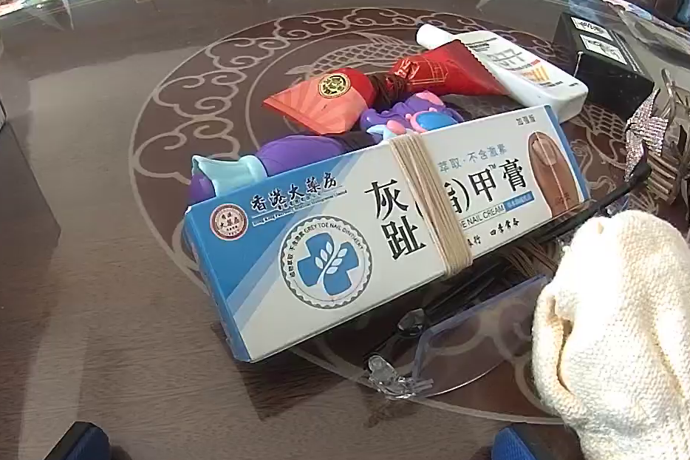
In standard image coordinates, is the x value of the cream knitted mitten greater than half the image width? yes
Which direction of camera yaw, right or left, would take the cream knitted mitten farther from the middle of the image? left
